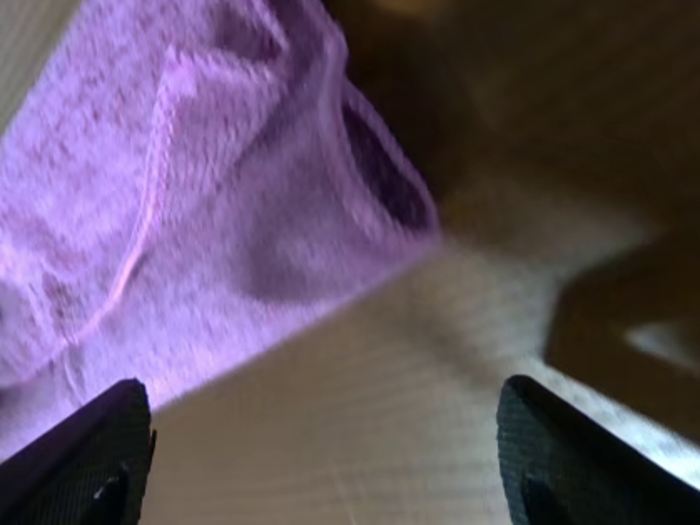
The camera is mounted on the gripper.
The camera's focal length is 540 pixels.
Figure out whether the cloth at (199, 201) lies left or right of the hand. Left
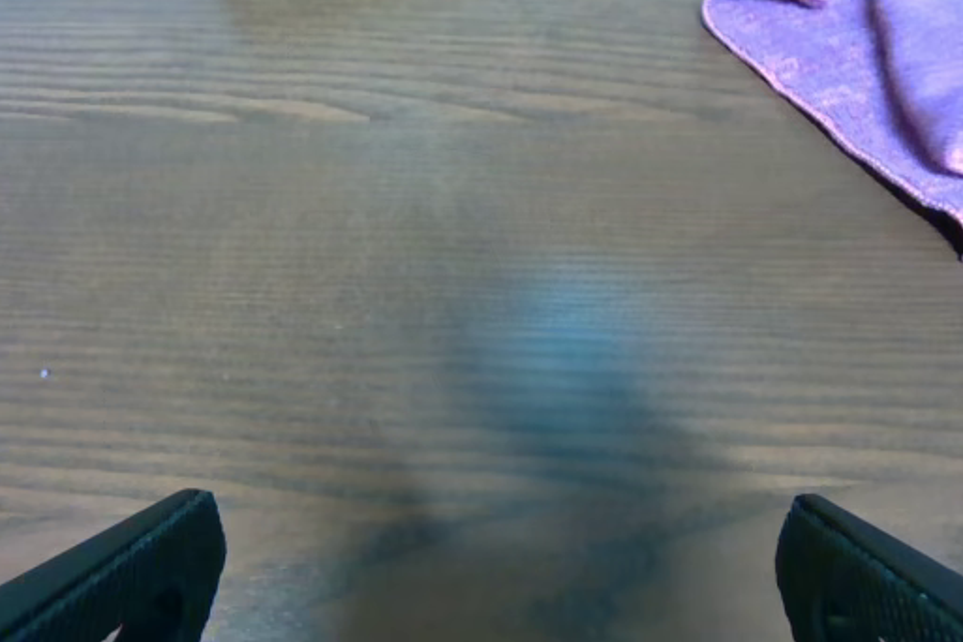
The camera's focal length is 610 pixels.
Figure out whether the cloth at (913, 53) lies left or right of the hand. Right
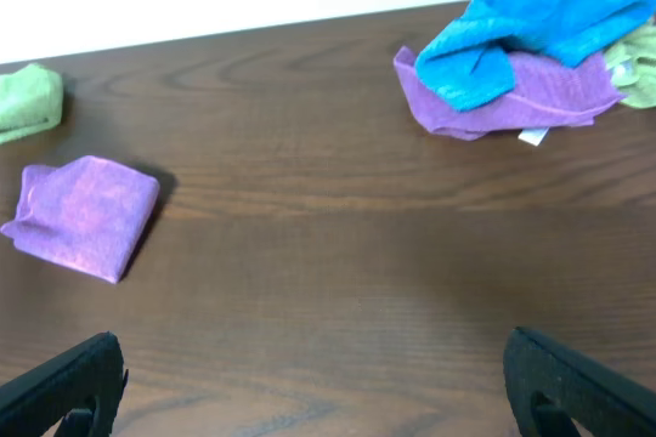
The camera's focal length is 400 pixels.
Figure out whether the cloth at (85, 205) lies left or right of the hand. Left
